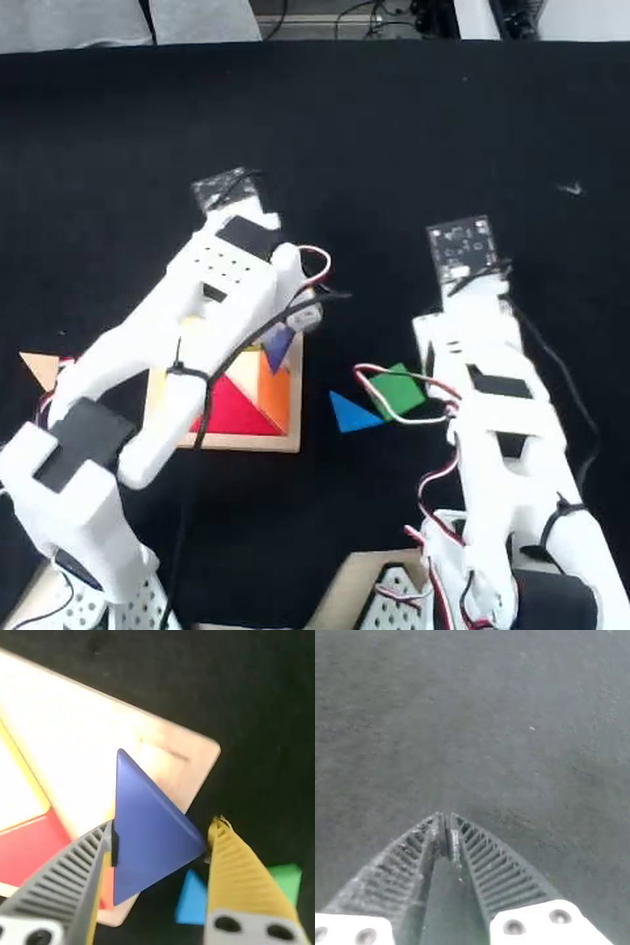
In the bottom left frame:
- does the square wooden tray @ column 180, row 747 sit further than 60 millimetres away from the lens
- Yes
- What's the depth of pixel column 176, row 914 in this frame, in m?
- 0.179 metres
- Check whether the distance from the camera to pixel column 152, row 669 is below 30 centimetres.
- Yes
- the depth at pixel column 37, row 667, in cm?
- 11.4 centimetres
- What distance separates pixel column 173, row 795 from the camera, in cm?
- 14.3 centimetres
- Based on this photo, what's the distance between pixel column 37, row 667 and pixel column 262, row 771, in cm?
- 10.8 centimetres
